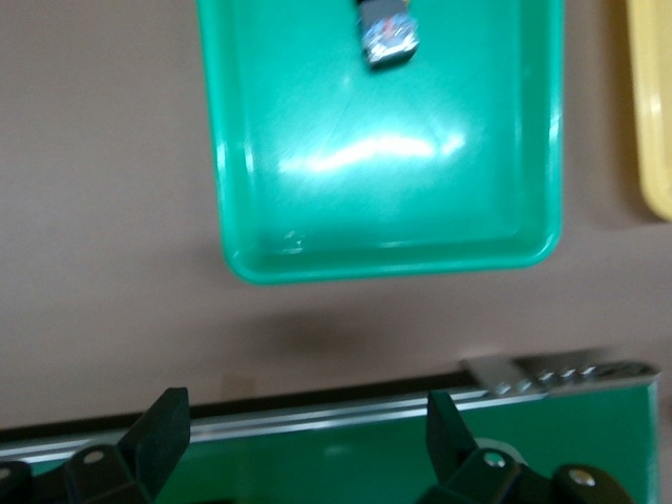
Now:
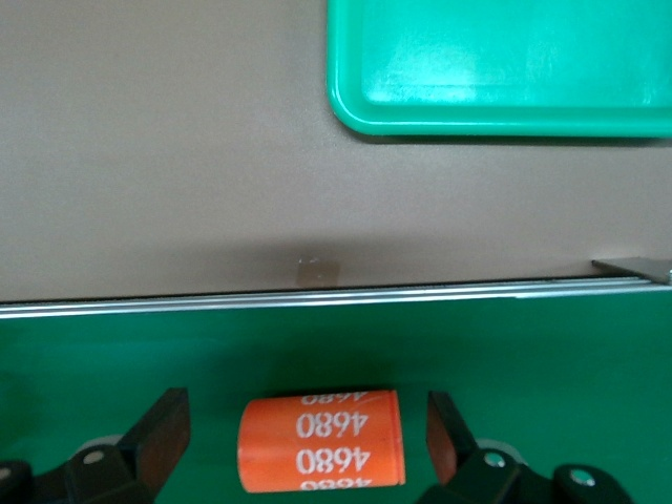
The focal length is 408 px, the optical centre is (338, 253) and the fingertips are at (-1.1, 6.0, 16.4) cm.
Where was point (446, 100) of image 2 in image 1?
[322, 249]
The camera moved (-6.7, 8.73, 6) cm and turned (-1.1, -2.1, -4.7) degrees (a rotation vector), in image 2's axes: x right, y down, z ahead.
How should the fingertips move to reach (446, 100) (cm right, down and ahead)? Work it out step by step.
Same point in image 1: (322, 249)
Lens distortion: small
Without the rotation = (322, 249) rotated by (1.1, 2.1, 4.7) degrees = (338, 240)
Disparity in y = 240 - 100 = 140 px
Pixels from centre = 240 - 253 = -13 px
Depth = (focal length · move down - pixels from centre · move ahead) / disparity = (408 · 8.73 - (-13) · 6) / 140 = (3561.84 - (-78)) / 140 = 3639.84 / 140 = 26.0 cm
Right of the camera ≈ 6.9 cm
Down from the camera ≈ -9.9 cm
Offset = (right, down, depth) - fingertips = (6.9, -9.9, 26.0) - (-1.1, 6.0, 16.4) = (8.0, -15.9, 9.6) cm
Between the fingers? no
